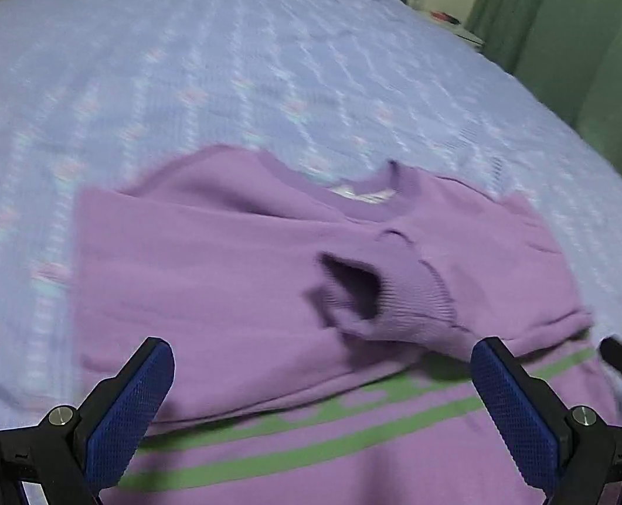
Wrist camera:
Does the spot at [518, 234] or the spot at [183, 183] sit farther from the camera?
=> The spot at [518, 234].
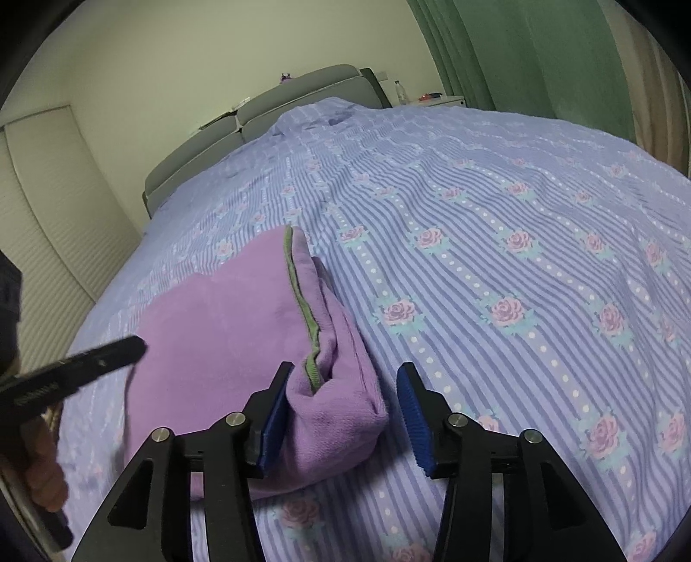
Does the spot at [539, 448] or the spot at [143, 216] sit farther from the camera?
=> The spot at [143, 216].
